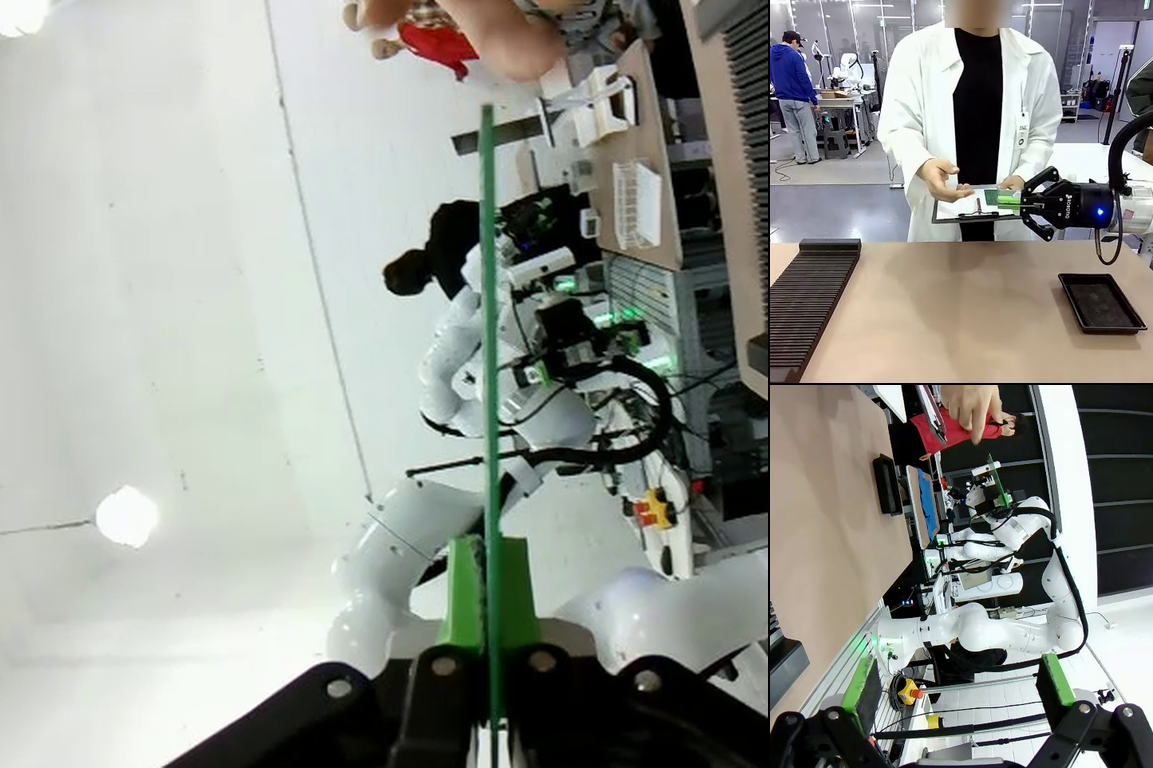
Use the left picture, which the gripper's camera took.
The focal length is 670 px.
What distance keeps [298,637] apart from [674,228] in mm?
3971

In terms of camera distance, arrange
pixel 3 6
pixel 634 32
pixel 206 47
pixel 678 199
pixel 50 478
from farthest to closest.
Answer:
1. pixel 50 478
2. pixel 206 47
3. pixel 3 6
4. pixel 634 32
5. pixel 678 199

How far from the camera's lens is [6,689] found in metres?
4.244

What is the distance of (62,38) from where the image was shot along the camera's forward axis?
455.4 cm

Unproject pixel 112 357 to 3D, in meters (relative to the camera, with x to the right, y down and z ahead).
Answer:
(-2.283, -0.219, 5.258)

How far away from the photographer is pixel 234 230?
5.004 meters

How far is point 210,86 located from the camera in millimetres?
4687

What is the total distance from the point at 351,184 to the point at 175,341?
1.877m

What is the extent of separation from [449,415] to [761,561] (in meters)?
1.200

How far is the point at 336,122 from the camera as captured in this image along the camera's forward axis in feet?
15.689

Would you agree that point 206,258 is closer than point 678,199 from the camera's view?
No

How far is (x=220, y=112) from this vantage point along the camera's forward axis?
4.751m

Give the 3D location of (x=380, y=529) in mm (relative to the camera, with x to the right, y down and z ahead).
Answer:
(-7, 185, 833)

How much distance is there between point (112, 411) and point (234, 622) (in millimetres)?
2046

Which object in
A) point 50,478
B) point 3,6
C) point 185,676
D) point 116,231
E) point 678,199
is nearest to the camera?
point 678,199

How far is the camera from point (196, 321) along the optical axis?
17.036 ft

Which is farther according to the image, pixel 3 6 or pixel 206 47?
pixel 206 47

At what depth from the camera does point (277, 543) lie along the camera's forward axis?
573.7 cm

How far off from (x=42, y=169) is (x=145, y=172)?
3.173 feet

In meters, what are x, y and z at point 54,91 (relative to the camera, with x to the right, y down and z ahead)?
(-2.770, -2.369, 4.653)

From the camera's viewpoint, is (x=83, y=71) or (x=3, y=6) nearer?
(x=3, y=6)

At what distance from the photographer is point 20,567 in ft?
16.273

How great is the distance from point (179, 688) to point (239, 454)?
2031 millimetres
